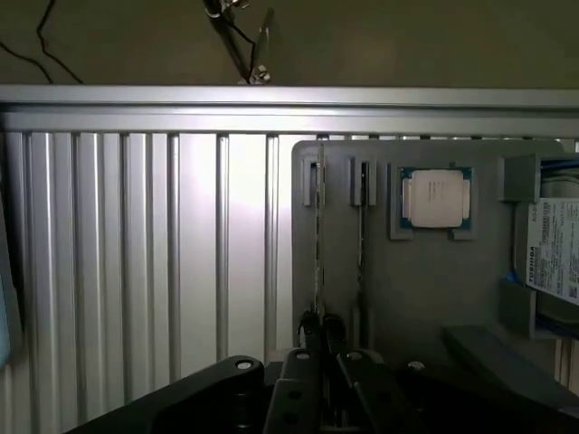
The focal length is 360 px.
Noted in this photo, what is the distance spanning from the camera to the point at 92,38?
1.125 meters

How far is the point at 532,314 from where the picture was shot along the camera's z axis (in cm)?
23.3

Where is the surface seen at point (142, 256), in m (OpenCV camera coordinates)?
(-0.118, 0.029, 0.287)

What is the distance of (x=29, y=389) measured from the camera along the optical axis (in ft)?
0.963

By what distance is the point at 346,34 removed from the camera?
111.1 centimetres

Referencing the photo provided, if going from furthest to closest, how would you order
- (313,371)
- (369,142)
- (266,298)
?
(266,298), (369,142), (313,371)

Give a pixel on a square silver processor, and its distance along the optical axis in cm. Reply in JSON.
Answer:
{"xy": [435, 197], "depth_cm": 25.4}

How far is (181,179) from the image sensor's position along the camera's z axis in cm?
28.3

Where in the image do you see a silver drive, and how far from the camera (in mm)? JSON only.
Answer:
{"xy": [554, 249], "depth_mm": 218}

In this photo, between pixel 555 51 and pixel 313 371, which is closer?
pixel 313 371

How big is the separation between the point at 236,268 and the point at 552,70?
1.291 meters

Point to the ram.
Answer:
(318, 235)

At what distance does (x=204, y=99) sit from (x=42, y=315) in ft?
0.724

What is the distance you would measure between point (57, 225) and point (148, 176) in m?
0.085

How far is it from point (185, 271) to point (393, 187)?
174mm

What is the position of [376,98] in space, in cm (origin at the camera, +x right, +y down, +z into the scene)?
(6.8, -9.5, 27.3)

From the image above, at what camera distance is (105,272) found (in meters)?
0.288

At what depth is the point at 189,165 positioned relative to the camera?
282 millimetres

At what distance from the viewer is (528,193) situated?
0.774ft

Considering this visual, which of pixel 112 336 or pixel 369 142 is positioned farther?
pixel 112 336

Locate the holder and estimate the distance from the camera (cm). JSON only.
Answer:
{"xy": [425, 289], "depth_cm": 27.1}
